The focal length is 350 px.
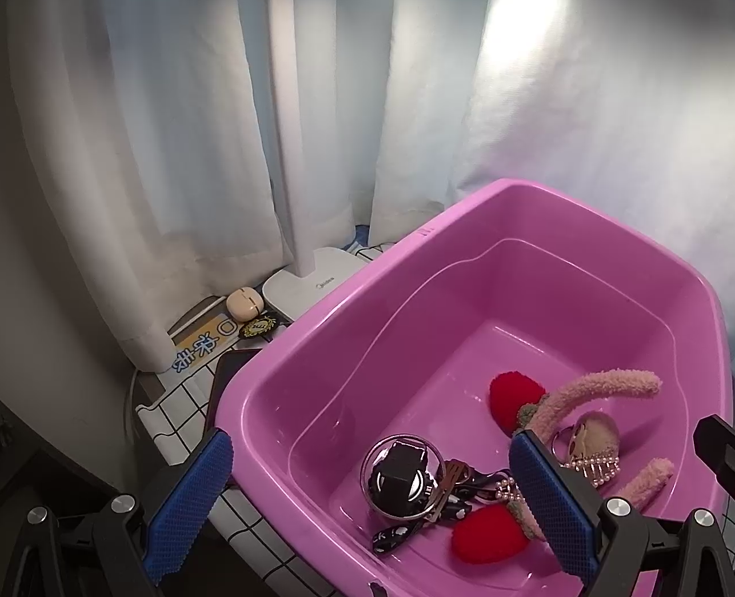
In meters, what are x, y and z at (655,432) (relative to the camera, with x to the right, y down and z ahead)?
(0.241, 0.103, 0.202)

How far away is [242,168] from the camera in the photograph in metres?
0.349

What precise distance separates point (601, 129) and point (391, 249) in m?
0.264

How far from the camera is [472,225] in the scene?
286 mm

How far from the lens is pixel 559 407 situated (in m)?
0.280

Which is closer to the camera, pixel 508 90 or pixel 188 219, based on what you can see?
pixel 508 90

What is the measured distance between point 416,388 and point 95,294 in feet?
1.136

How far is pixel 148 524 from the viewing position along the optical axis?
56 mm

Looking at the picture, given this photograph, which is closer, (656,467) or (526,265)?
(656,467)

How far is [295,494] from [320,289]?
0.354 metres

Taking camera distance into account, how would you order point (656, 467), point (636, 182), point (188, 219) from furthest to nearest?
point (188, 219)
point (636, 182)
point (656, 467)

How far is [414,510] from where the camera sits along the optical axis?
0.250 m

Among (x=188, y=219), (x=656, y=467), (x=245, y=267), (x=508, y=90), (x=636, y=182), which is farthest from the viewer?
(x=245, y=267)

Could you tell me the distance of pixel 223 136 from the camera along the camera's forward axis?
316mm

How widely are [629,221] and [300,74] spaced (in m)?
0.393

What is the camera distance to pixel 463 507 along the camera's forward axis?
0.255 m

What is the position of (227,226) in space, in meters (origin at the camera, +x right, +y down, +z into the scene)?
(-0.170, -0.091, 0.401)

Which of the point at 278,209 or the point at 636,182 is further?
the point at 278,209

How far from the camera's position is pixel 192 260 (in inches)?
17.01

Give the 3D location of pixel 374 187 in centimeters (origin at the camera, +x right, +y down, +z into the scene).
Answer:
(0.9, -15.8, 48.4)

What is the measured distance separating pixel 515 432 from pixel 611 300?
17.2 cm

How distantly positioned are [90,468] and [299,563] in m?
0.413

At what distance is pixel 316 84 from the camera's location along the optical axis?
34.5cm
